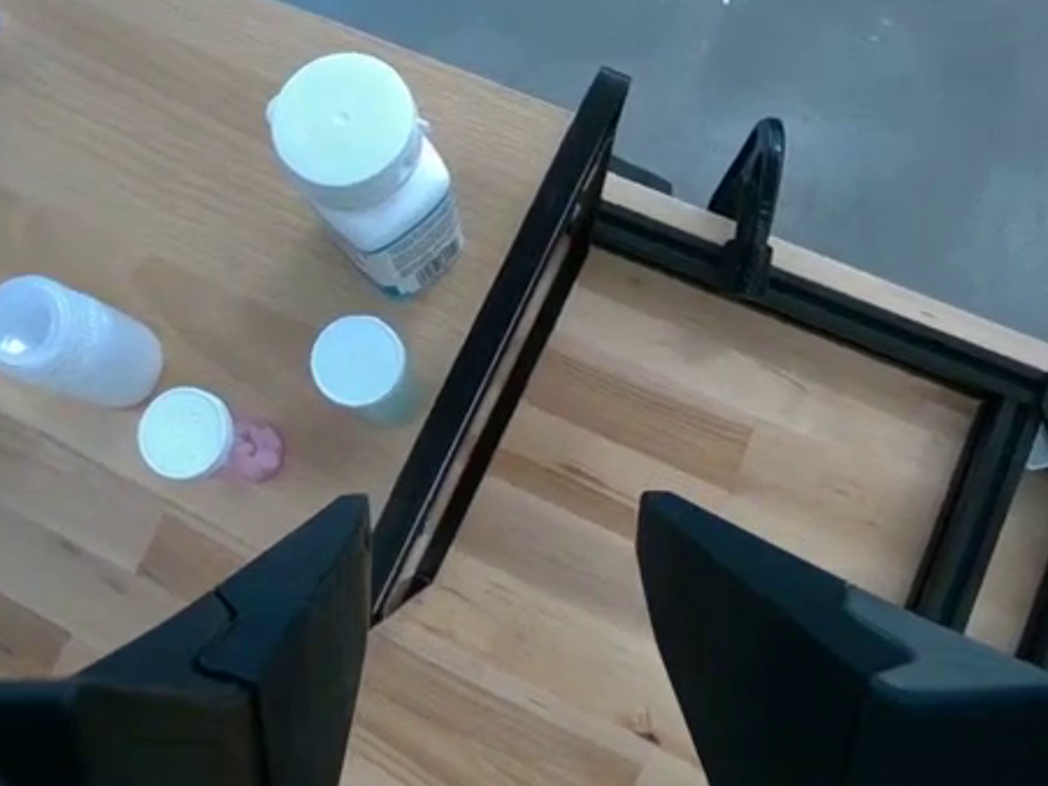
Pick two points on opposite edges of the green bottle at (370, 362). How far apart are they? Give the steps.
Real size: about 2.6 cm
Endpoints: (347, 410), (389, 327)
Size in pixels = sqrt((389 - 347)^2 + (410 - 327)^2) = 93 px
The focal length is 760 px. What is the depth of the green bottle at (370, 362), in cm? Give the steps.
Distance = focal length * real size / size in pixels = 760 * 2.6 / 93 = 21.2 cm
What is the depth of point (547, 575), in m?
0.408
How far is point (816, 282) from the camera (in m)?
0.396
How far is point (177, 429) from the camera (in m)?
0.214
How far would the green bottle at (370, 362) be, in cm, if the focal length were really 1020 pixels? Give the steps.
Distance = focal length * real size / size in pixels = 1020 * 2.6 / 93 = 28.5 cm
